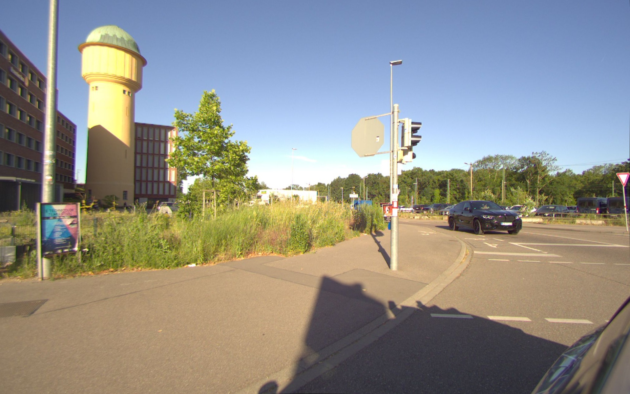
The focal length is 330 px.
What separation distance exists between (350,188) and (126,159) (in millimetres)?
49143

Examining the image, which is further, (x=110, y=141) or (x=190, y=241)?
(x=110, y=141)

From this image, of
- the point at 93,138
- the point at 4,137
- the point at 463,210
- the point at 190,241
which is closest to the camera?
the point at 190,241

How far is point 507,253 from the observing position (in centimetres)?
902

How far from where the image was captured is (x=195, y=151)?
15.6 metres

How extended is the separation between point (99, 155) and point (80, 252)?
71.7 meters

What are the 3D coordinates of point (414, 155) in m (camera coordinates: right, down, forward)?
(2.27, -0.79, 7.09)

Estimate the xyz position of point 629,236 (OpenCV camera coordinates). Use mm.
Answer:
(14222, 1853, 14553)

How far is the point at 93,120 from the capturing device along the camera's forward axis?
6654 cm

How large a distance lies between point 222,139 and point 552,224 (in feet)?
74.5

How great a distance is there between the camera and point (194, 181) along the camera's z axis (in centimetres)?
5205

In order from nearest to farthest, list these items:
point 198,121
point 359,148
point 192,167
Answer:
point 359,148 → point 192,167 → point 198,121

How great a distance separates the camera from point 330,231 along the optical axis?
10.2 m

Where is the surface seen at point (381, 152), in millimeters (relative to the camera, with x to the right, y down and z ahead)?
(1587, -887, 7323)

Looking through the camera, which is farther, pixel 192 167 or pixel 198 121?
pixel 198 121

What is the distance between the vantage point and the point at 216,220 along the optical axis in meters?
8.35

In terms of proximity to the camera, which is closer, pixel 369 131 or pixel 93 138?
pixel 369 131

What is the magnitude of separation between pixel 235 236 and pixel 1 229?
6.12 meters

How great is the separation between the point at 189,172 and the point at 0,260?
10022mm

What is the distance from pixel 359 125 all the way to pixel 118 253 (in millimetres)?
5747

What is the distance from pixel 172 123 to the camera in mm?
15197

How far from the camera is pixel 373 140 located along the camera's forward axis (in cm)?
738

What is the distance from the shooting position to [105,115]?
66707mm
